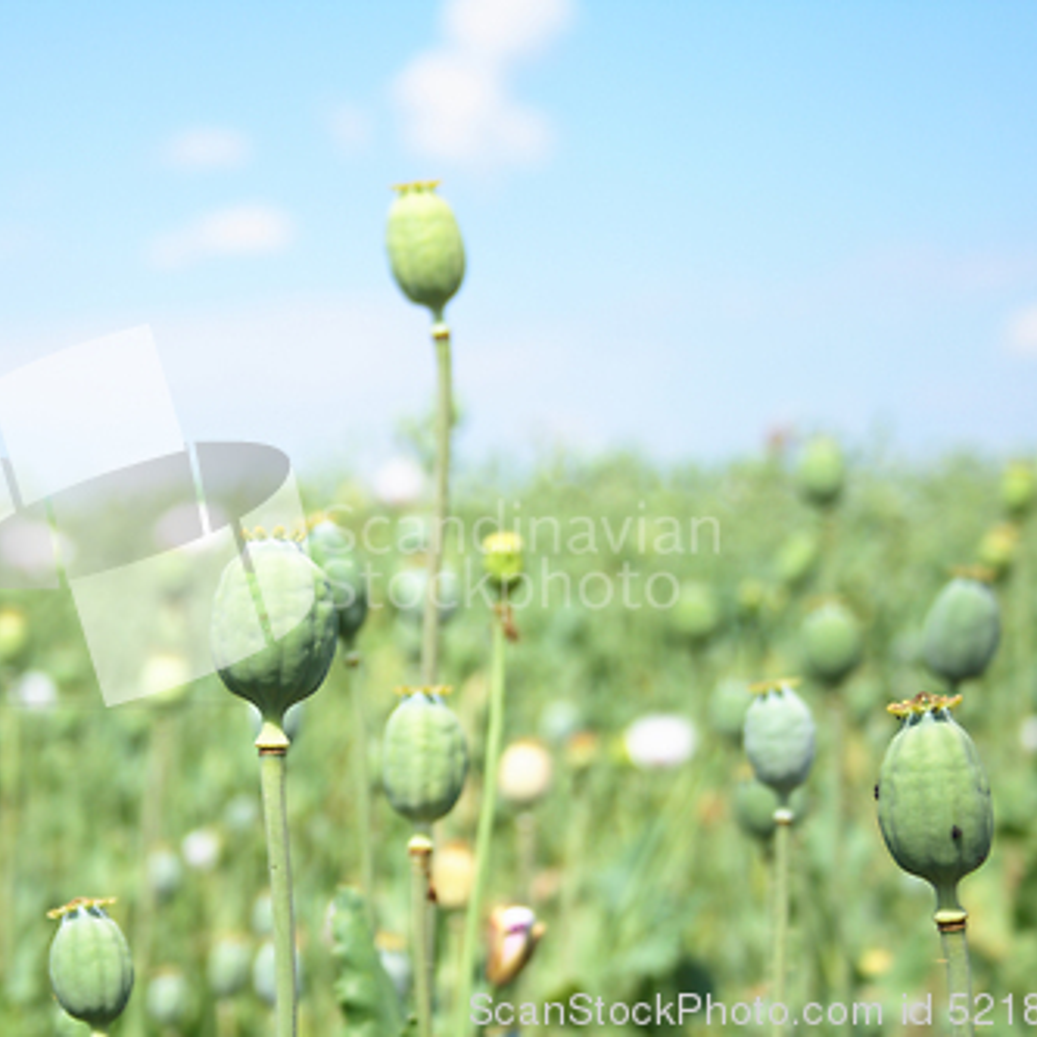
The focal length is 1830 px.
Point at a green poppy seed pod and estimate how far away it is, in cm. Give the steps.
Position in the image: (935, 795)
Edges: (923, 696), (945, 892)
Apparent span = sqrt((945 - 923)^2 + (892 - 696)^2) = 197 px
Physical span ≈ 5.4 cm
Distance from the camera = focal length * physical span / apparent span = 1830 * 5.4 / 197 = 50.2 cm
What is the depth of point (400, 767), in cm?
58.3
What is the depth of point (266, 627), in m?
0.489
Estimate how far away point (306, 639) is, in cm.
49.2
